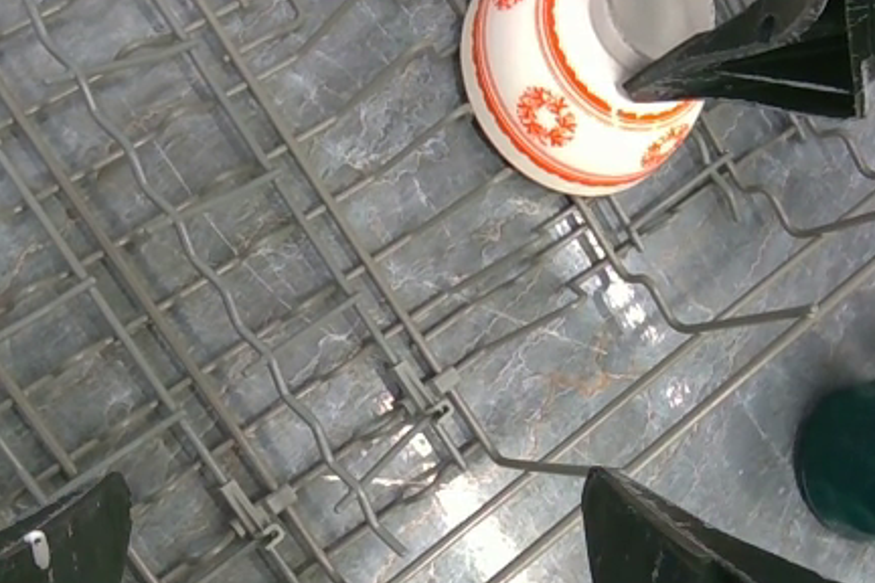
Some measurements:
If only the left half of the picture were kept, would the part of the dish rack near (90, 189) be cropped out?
no

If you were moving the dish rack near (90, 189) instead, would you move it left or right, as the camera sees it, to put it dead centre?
right

